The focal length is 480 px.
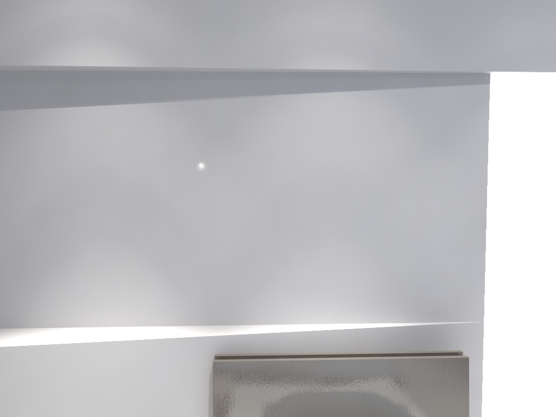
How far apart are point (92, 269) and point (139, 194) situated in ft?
1.26

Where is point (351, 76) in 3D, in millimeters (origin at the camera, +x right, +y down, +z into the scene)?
(314, -569, 2072)

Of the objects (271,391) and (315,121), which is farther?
(315,121)

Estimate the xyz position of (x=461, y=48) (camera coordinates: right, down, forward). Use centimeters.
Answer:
(78, -68, 205)

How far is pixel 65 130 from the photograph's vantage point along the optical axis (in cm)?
204

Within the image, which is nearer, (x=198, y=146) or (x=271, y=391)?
(x=271, y=391)

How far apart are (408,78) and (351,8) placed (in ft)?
1.26

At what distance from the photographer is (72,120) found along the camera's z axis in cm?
204

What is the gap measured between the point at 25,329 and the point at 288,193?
1.27 metres

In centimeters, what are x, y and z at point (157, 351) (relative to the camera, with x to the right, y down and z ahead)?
(-49, 58, 195)

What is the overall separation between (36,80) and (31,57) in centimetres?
12

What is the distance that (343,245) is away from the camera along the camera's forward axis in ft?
6.95

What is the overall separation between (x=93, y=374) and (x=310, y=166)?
1.23 meters

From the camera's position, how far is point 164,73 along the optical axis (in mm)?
2042

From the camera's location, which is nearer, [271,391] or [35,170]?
[271,391]

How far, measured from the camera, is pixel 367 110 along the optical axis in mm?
2084

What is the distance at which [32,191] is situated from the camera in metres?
2.05

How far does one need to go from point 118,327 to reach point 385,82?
5.16 feet

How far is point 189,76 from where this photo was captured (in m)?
2.05

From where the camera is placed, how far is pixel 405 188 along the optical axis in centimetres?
211

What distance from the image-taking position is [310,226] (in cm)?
211
